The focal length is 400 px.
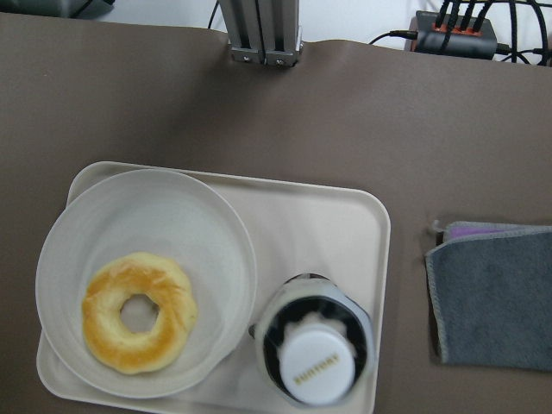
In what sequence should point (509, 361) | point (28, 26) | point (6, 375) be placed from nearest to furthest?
1. point (509, 361)
2. point (6, 375)
3. point (28, 26)

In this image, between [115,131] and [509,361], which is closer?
[509,361]

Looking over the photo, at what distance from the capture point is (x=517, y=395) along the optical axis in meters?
0.349

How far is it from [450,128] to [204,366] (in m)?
0.320

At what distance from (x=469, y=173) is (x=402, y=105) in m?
0.092

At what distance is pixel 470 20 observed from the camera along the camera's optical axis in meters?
0.478

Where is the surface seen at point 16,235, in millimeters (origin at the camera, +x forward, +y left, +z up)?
(394, 258, -29)

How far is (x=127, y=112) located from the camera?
406mm

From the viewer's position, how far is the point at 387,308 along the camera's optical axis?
0.366 m

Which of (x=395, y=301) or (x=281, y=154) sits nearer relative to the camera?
(x=395, y=301)

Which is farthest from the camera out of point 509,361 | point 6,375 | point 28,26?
point 28,26

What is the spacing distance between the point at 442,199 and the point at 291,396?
27.1 centimetres

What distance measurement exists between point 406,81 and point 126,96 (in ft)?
0.930

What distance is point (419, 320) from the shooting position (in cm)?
36.3

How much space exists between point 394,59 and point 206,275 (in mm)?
282

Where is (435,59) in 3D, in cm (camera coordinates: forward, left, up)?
(39.7, -15.8, 14.6)

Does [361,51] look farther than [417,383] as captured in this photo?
Yes

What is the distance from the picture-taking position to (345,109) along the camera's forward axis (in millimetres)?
395

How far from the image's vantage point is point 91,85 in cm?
41.2

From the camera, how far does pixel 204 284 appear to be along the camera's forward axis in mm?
373

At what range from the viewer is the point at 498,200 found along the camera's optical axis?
0.375 m

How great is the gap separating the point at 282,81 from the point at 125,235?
0.217 m

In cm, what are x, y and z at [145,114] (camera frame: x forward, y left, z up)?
(40.5, 13.4, 9.3)
